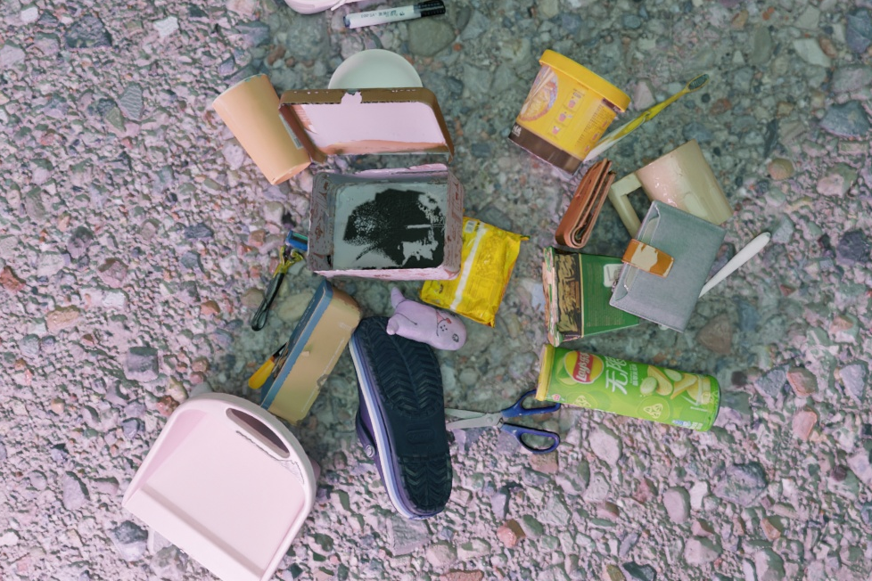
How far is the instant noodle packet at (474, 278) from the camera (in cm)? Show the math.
Edge pixels: (491, 224), (455, 313)
Real size across the view: about 12.0 cm
Size in pixels = sqrt((491 - 455)^2 + (313 - 224)^2) = 96 px
Focal length: about 820 px
Distance from the camera = focal length * real size / size in pixels = 820 * 12.0 / 96 = 102.5 cm
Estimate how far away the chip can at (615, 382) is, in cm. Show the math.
Edge pixels: (539, 372), (718, 406)
Real size across the view: about 22.4 cm
Size in pixels = sqrt((718 - 539)^2 + (406 - 372)^2) = 182 px
Distance from the camera = focal length * real size / size in pixels = 820 * 22.4 / 182 = 100.9 cm
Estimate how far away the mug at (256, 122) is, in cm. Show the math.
Edge pixels: (235, 84), (289, 179)
Real size across the view: about 13.7 cm
Size in pixels = sqrt((289 - 235)^2 + (179 - 84)^2) = 109 px
Distance from the camera = focal length * real size / size in pixels = 820 * 13.7 / 109 = 103.1 cm
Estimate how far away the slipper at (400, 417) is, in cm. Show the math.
Edge pixels: (386, 317), (408, 517)
Real size across the view: about 25.1 cm
Size in pixels = sqrt((408 - 386)^2 + (517 - 317)^2) = 201 px
Distance from the camera = focal length * real size / size in pixels = 820 * 25.1 / 201 = 102.4 cm
